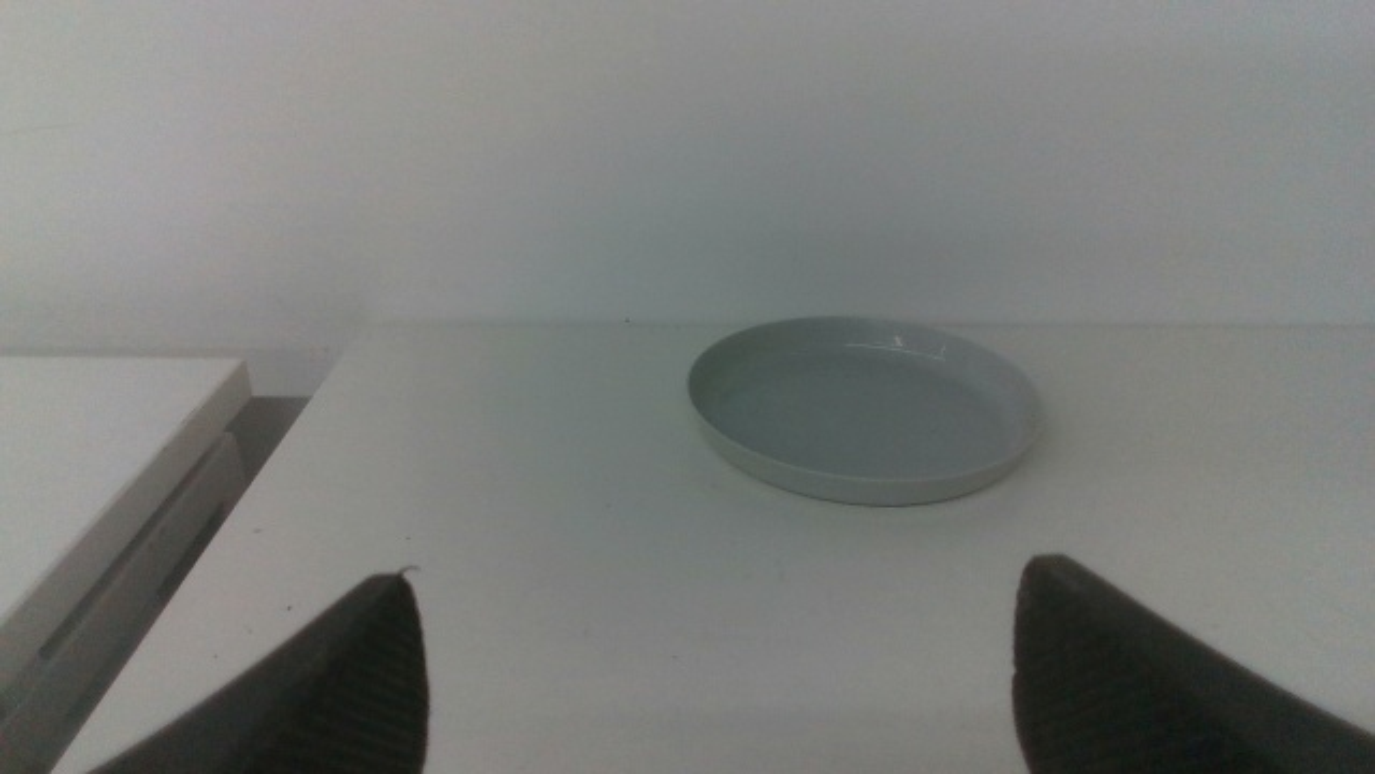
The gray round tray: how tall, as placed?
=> approximately 1.9cm
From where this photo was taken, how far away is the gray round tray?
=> approximately 53.3cm
